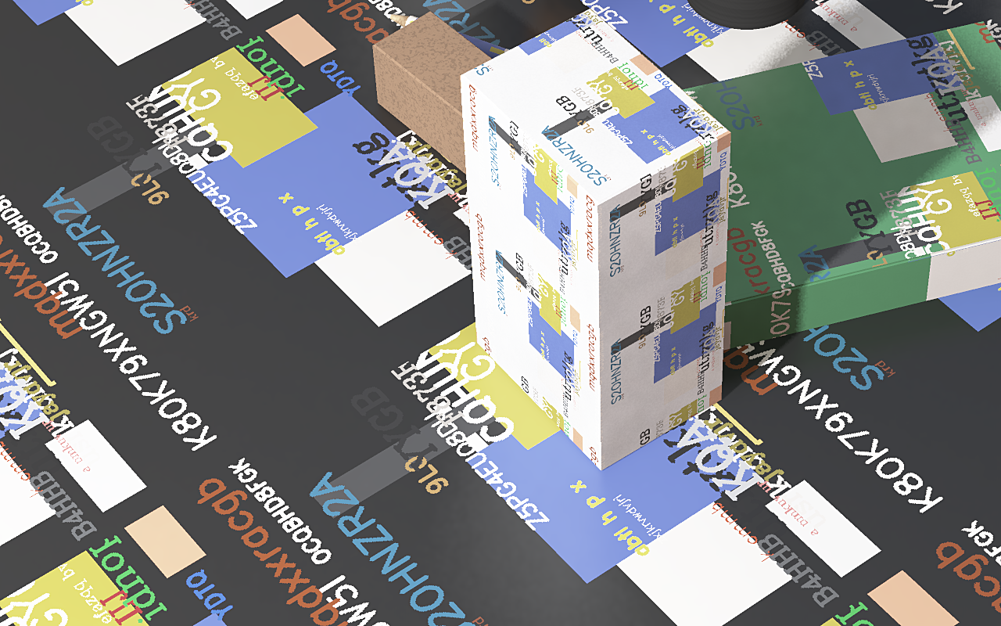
<question>What is the true 3D distance from the box seen at <597, 235> to the book seen at <860, 181>? Use a full sentence.</question>
<answer>The distance from the box seen at <597, 235> to the book seen at <860, 181> is 8.4 inches.</answer>
<question>Pixel <731, 387> — depth? Use a full sentence.</question>
<answer>From the viewpoint of this photo, pixel <731, 387> is 47.2 inches away.</answer>
<question>What's the camera's distance to the book seen at <860, 181>? Use a full sentence.</question>
<answer>Measured from the camera, the book seen at <860, 181> is 48.7 inches away.</answer>
<question>Please report the distance between the lens and the box seen at <597, 235>. Use a full sentence.</question>
<answer>The box seen at <597, 235> is at a depth of 41.9 inches.</answer>
